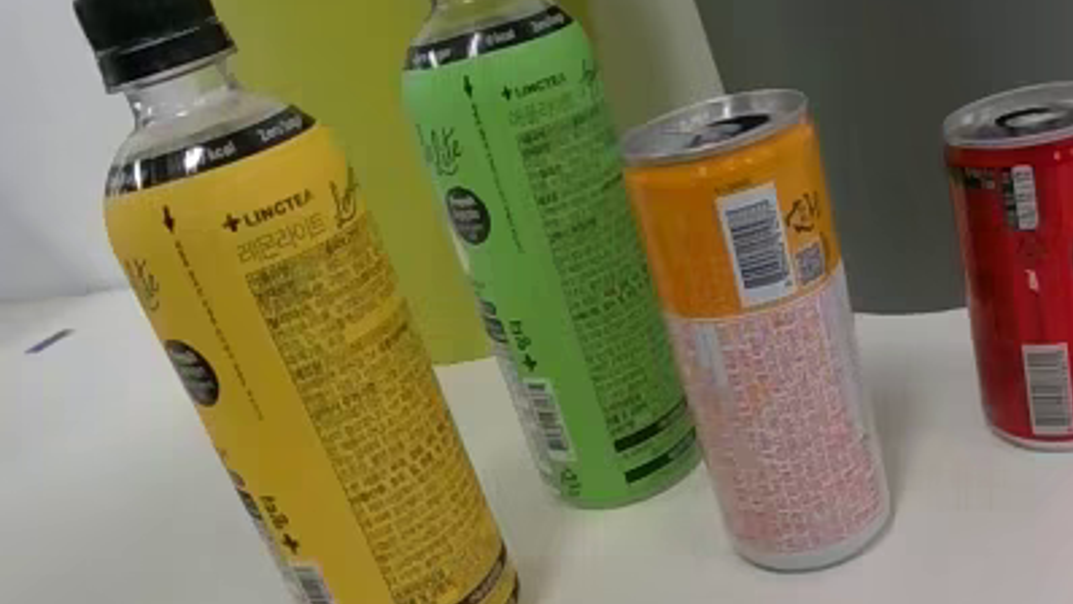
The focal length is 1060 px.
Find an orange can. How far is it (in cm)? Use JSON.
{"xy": [758, 324], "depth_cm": 27.9}
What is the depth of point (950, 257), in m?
0.43
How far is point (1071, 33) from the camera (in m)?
0.40
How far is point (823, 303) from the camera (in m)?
0.28
